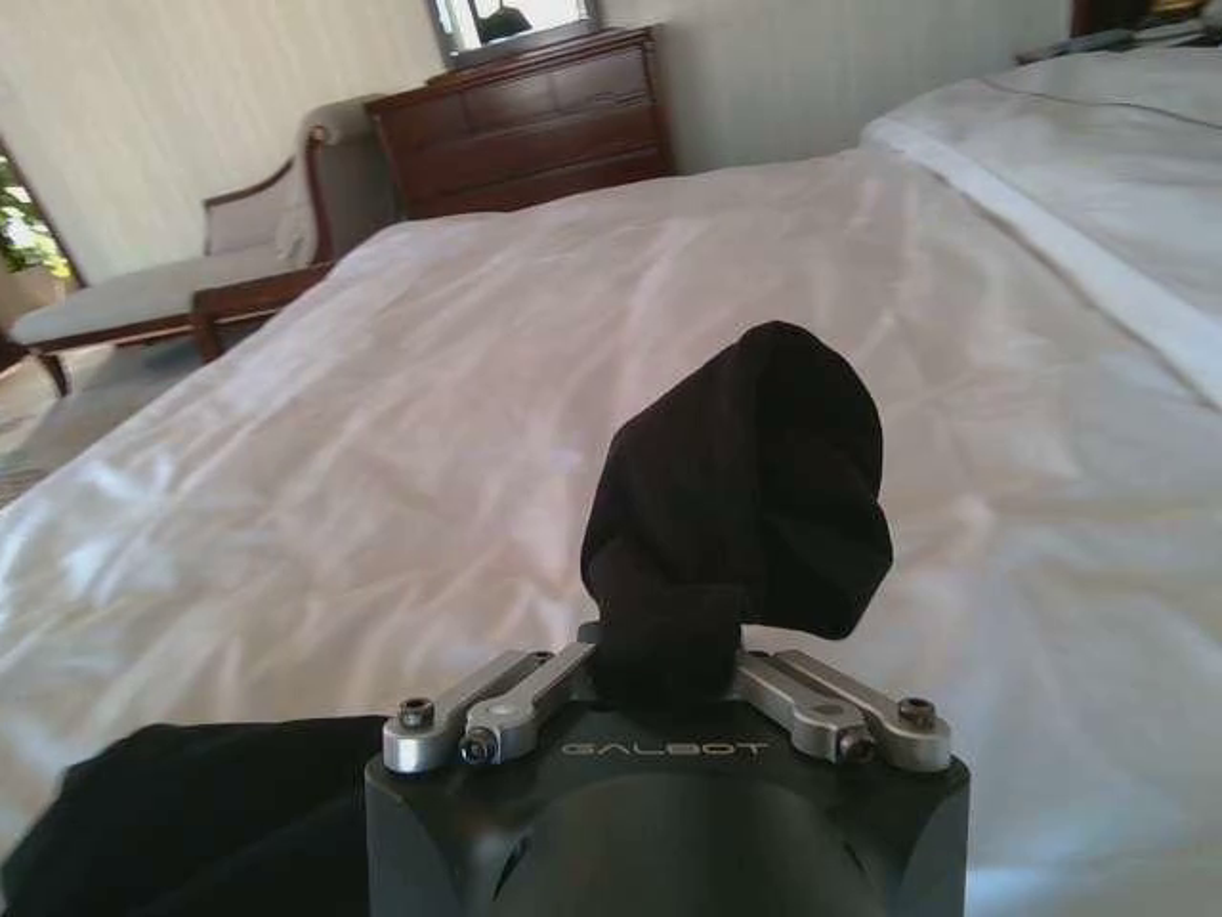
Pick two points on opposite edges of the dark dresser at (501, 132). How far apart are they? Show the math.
Actual span ≈ 109.3 cm
Opposite edges: (389, 157), (659, 97)
Span in the image = √((659 - 389)² + (157 - 97)²) = 277 px
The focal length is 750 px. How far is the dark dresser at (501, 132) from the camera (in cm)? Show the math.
Depth = focal length × actual span / span in the image = 750 × 109.3 / 277 = 295.9 cm
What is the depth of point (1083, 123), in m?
0.835
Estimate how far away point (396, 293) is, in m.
1.100
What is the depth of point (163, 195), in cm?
367.2
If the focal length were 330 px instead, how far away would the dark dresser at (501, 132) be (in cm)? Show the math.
Depth = focal length × actual span / span in the image = 330 × 109.3 / 277 = 130.2 cm
